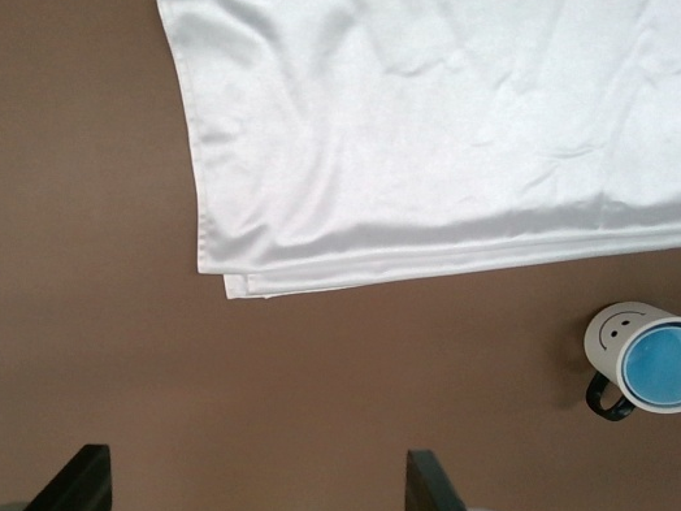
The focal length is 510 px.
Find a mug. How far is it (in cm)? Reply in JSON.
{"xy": [643, 349], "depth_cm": 47.4}
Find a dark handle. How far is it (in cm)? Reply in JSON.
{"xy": [623, 406], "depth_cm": 49.6}
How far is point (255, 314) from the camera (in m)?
0.603
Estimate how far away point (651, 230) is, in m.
0.521
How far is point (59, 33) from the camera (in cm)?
57.2
